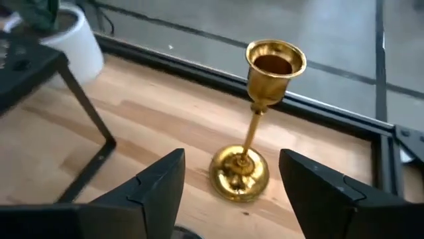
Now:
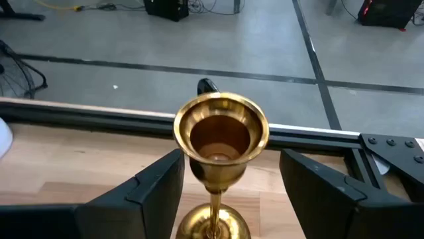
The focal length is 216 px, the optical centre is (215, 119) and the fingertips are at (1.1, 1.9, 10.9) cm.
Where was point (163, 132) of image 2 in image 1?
[215, 83]
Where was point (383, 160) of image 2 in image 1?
[409, 151]
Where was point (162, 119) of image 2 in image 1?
[217, 73]
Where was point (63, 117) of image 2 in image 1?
[142, 56]
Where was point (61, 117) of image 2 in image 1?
[140, 56]
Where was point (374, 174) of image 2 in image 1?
[395, 160]
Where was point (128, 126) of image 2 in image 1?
[189, 72]
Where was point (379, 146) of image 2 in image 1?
[410, 139]
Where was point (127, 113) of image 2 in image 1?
[190, 63]
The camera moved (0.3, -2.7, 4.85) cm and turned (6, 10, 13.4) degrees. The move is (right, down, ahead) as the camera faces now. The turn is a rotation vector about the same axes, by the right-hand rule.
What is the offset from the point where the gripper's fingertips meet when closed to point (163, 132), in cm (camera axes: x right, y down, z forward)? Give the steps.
Same point in image 1: (215, 83)
Lens distortion: small
Corrected for the turn = (215, 83) rotated by (-6, -10, -13.4) degrees = (172, 111)
Shift in y = 111 − 132 = -21 px
Pixels from centre = 111 − 119 = -8 px
Depth = (focal length × move down − pixels from centre × move ahead) ÷ shift = (216 × (-2.7) − (-8) × 4.85) ÷ (-21) = (-583.2 − (-38.8)) ÷ (-21) = -544.4 ÷ (-21) = 25.9 cm
Right of the camera = (x − centre x) × depth ÷ focal length = (163 − 215) × 25.9 ÷ 216 = -6.2 cm
Down from the camera = (y − centre y) × depth ÷ focal length = (132 − 119) × 25.9 ÷ 216 = 1.6 cm
From the fingertips = (right, down, depth) − fingertips = (-6.2, 1.6, 25.9) − (1.1, 1.9, 10.9) = (-7.3, -0.3, 15.0) cm
Would the fingertips close on that exact spot? no
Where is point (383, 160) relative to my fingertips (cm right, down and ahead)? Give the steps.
Same point in image 1: (409, 151)
Lens distortion: small
Corrected for the turn = (409, 151) rotated by (-6, -10, -13.4) degrees = (355, 132)
Shift in x = 355 − 383 = -28 px
Pixels from centre = 355 − 215 = 140 px
Depth = (focal length × move right − pixels from centre × move ahead) ÷ shift = (216 × 0.3 − 140 × 4.85) ÷ (-28) = (64.8 − 679) ÷ (-28) = -614.2 ÷ (-28) = 21.9 cm
Right of the camera ≈ 17.2 cm
Down from the camera ≈ 4.2 cm
From the fingertips = (right, down, depth) − fingertips = (17.2, 4.2, 21.9) − (1.1, 1.9, 10.9) = (16.1, 2.3, 11.0) cm
Would the fingertips close on that exact spot? no
